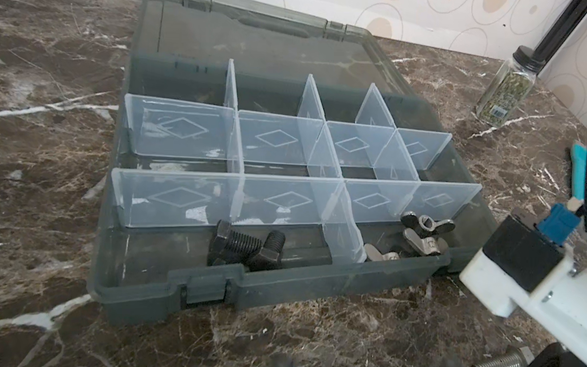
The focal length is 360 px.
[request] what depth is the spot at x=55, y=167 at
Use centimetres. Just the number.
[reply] 29.4
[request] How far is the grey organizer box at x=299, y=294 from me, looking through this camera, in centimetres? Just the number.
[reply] 24.9
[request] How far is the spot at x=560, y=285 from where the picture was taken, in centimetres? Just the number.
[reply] 14.9
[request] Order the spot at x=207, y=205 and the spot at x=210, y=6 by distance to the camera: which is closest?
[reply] spot at x=207, y=205
